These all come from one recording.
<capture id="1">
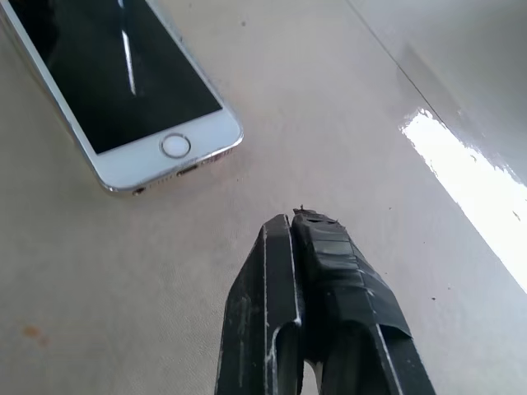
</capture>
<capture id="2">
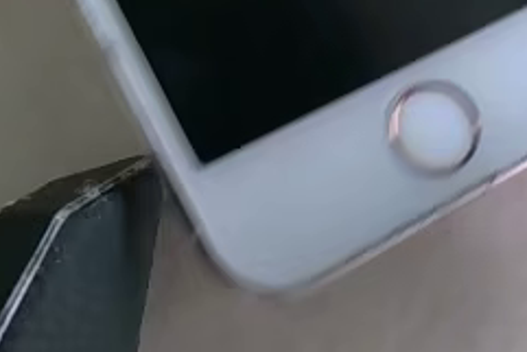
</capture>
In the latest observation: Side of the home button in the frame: right.
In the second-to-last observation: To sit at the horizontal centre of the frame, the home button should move right.
